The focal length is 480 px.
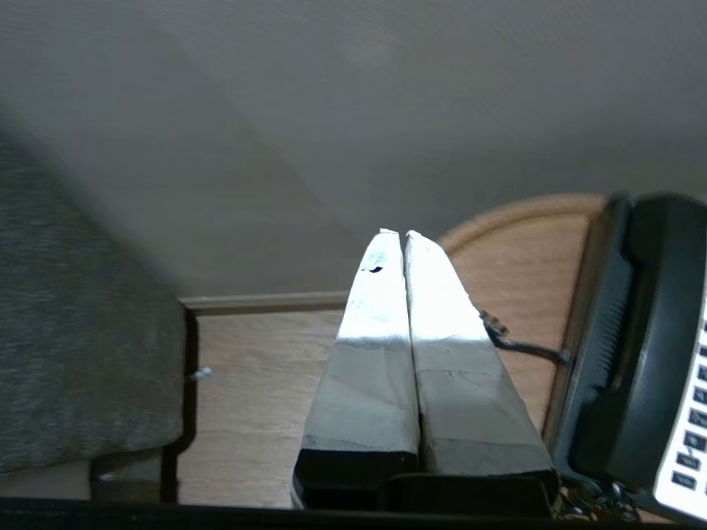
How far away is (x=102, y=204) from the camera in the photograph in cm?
56.4

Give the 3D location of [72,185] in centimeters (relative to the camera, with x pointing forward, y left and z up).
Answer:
(51.4, 30.2, 8.5)

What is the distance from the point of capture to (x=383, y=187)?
0.56m

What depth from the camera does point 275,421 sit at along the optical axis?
929mm

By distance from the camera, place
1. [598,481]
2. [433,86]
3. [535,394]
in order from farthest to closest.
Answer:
[433,86] → [535,394] → [598,481]

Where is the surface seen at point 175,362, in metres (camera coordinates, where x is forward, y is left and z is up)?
(0.790, 0.294, -0.163)

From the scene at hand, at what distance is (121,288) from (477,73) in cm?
49.3

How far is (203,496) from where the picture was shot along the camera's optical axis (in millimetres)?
877

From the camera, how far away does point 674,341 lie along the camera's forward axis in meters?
0.30

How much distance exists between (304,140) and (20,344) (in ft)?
1.02

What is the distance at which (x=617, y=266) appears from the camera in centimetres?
33.5

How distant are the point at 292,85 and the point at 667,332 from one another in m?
0.33

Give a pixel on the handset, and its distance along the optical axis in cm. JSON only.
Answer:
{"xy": [628, 347], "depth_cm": 30.2}

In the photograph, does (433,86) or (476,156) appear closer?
(433,86)

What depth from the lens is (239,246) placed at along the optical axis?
0.70 metres

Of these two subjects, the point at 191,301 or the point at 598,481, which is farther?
the point at 191,301

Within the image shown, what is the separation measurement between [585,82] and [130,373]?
60.4cm

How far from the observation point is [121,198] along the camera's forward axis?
555 millimetres
